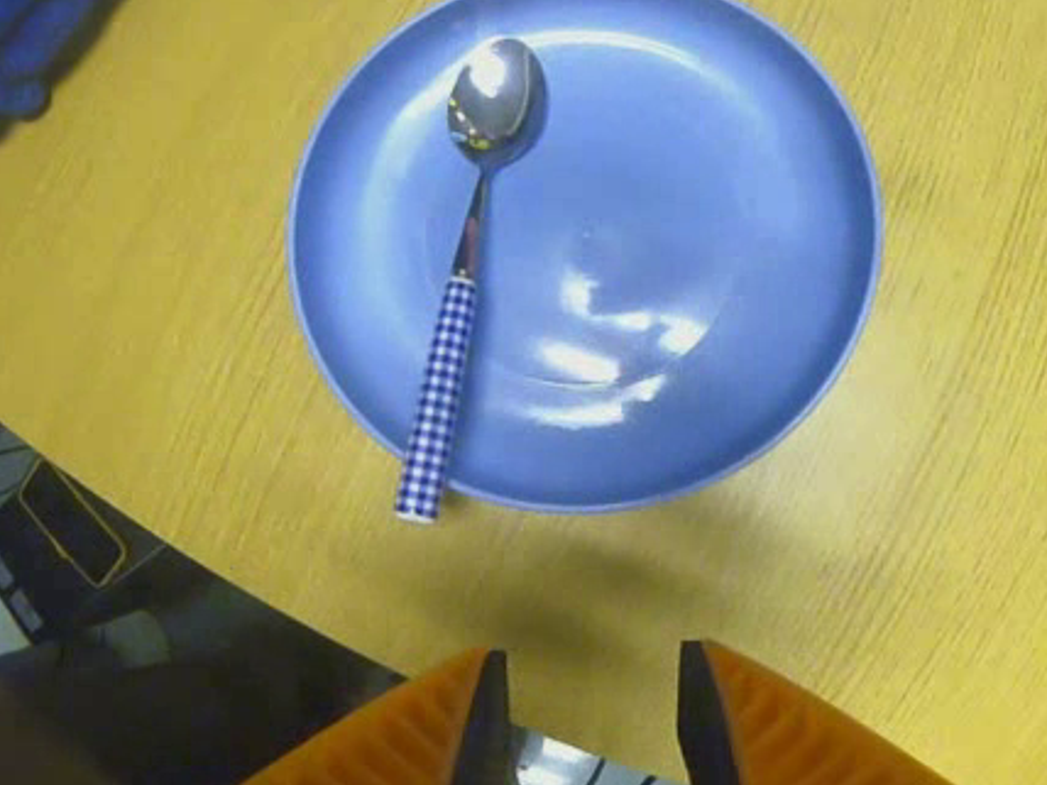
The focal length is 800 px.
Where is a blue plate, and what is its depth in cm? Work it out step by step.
Location: (686, 233)
Edges: (289, 239), (879, 239)
Apparent span = 879 − 289 = 590 px
Actual span ≈ 20.5 cm
Distance = focal length × actual span / apparent span = 800 × 20.5 / 590 = 27.8 cm
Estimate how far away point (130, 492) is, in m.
0.291
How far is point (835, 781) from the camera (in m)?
0.094
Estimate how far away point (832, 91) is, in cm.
26.1
